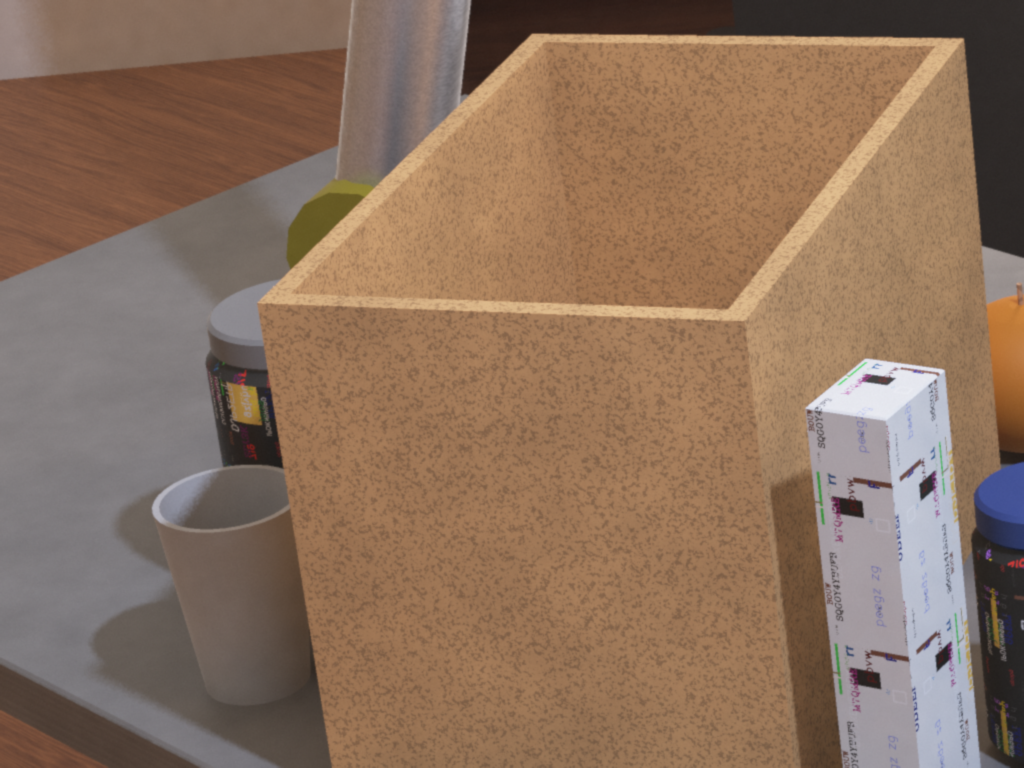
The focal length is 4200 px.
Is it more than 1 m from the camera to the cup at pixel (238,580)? Yes.
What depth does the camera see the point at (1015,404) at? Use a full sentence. The point at (1015,404) lies at roughly 1.89 m from the camera.
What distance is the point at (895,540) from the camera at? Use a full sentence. Looking through the camera, the point at (895,540) is about 1.55 m away.
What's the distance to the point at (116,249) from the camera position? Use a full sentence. The point at (116,249) lies at roughly 2.31 m from the camera.
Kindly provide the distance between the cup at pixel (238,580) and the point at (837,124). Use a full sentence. The cup at pixel (238,580) and the point at (837,124) sit about 0.33 m from each other.
